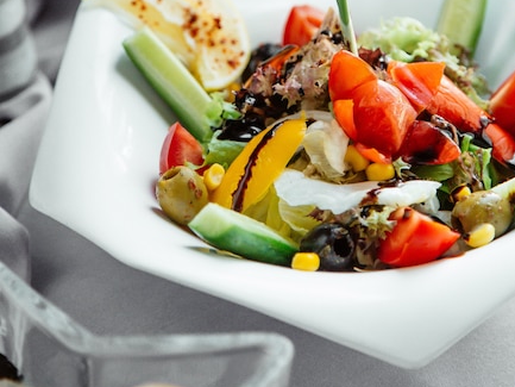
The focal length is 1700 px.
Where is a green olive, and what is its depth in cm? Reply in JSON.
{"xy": [483, 212], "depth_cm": 65.8}
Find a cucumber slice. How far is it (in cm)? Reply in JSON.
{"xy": [174, 83], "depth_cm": 74.6}
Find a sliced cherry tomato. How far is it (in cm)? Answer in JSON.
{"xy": [382, 116], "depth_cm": 67.0}
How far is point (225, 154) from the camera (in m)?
0.700
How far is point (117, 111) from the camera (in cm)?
72.5
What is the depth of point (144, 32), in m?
0.753
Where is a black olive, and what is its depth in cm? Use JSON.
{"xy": [331, 245], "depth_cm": 64.9}
